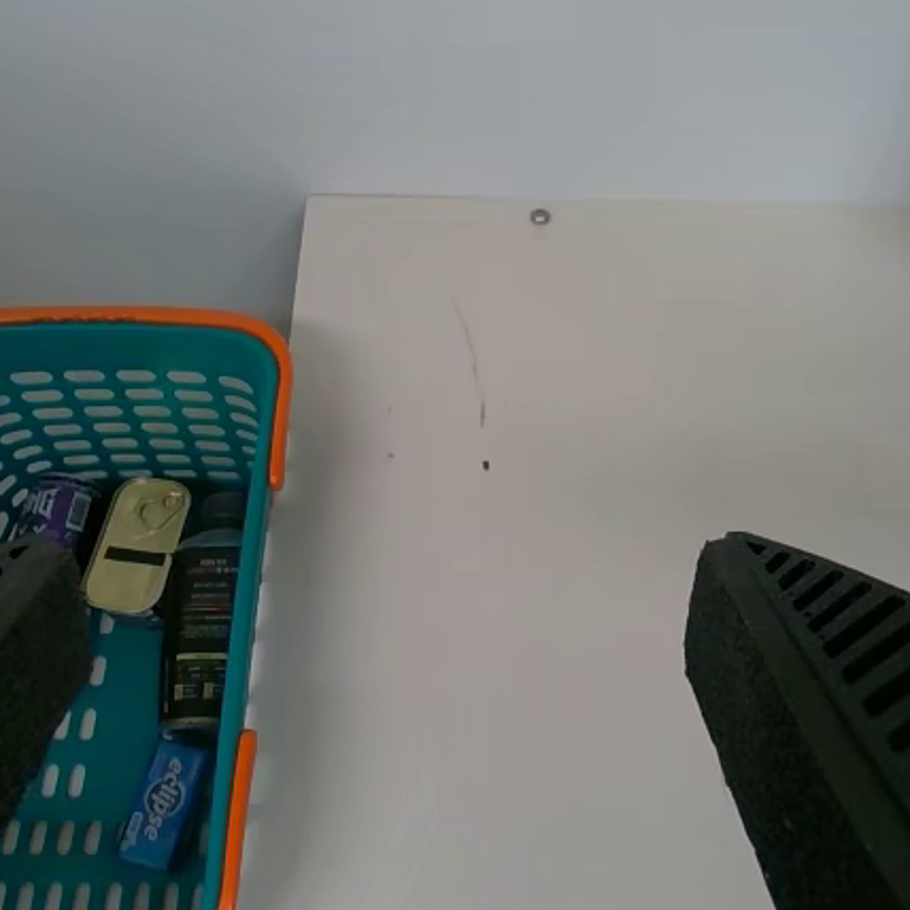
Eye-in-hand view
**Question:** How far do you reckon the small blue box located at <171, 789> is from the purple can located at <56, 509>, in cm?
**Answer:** 21.0

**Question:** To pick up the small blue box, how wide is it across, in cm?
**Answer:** 3.8

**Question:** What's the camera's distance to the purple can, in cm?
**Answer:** 58.1

